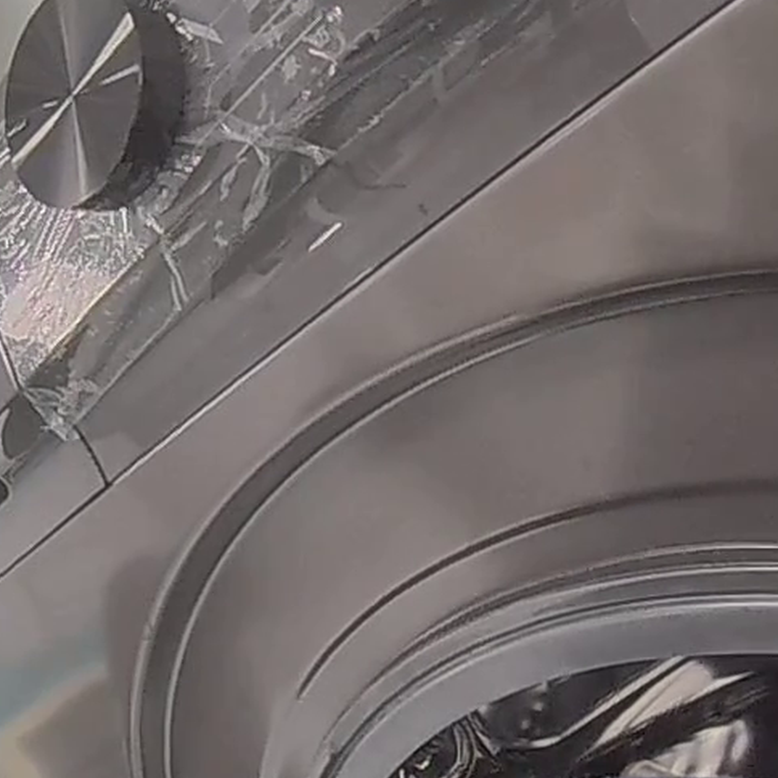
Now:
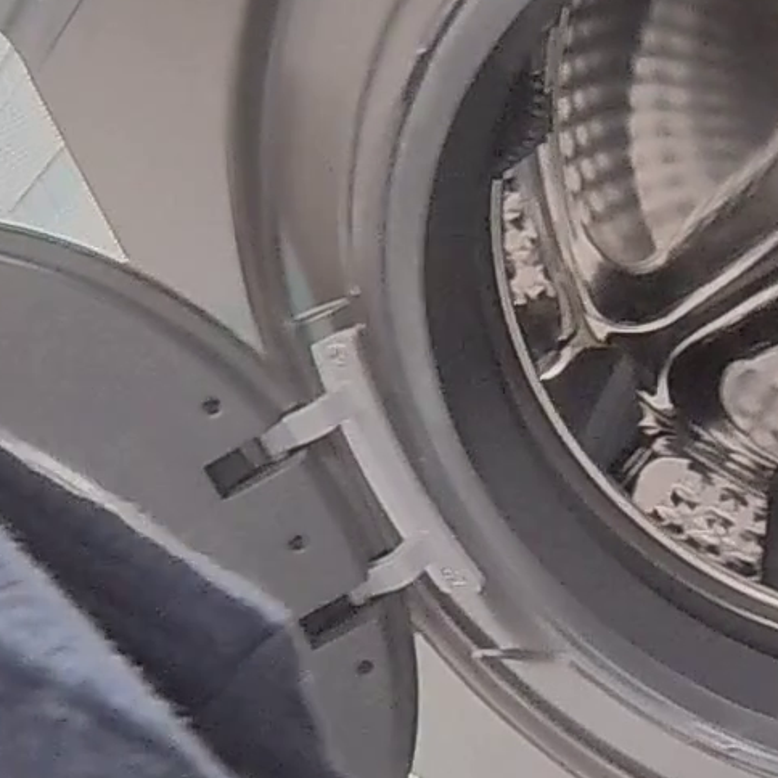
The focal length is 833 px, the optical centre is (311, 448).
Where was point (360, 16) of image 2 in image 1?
[265, 697]
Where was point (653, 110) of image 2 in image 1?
hidden
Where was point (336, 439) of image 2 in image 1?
out of view
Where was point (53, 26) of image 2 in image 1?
out of view
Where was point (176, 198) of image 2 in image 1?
out of view
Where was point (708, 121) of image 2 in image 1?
hidden
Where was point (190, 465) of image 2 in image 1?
out of view
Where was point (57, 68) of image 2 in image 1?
out of view
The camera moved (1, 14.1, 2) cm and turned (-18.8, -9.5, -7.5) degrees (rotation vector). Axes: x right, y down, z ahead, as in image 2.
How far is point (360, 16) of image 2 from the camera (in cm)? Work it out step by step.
Same point in image 1: (265, 697)
Lens distortion: too large to triangulate
Estimated depth ≈ 26.8 cm
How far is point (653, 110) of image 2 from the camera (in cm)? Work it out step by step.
Same point in image 1: hidden, so can't triangulate
Estimated depth ≈ 49.9 cm
